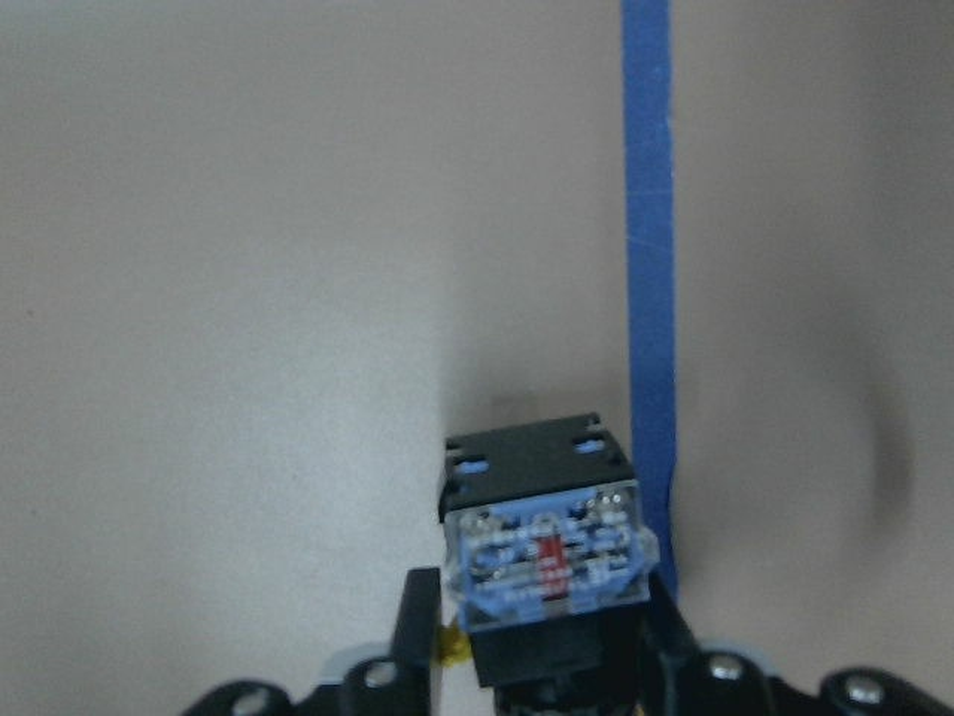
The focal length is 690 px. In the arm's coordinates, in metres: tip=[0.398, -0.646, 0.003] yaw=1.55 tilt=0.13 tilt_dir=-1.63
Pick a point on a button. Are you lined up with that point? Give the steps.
Button: at (549, 560)
Where the gripper would land: (531, 609)
Error right in the image ≈ 0.006 m
Error up in the image ≈ 0.027 m
Image right, in the arm's axes = (cos(yaw), sin(yaw)) = (cos(1.55), sin(1.55)) = (0.021, 1.000)
Image up, in the arm's axes = (-sin(yaw), cos(yaw)) = (-1.000, 0.021)
Move = error right * image right + error up * image up = 0.006 * (0.021, 1.000) + 0.027 * (-1.000, 0.021) = (-0.027, 0.007) m
Target = tip + move = (0.398, -0.646) + (-0.027, 0.007) = (0.371, -0.639) m
Length of the move = sqrt((-0.027)^2 + 0.007^2) = 0.028 m
Lined up (within 0.02 m)? 0.028 >= 0.02, so no
